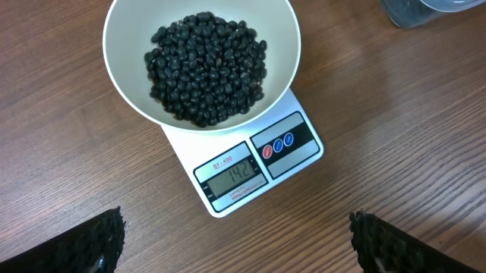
finger-to-bean-filled bowl near 125,91 gap - 164 millimetres
the scale near 190,147 offset from the gripper tips along pointing direction - 169 millimetres
the scale near 190,147 side relative to gripper (left/right) - left
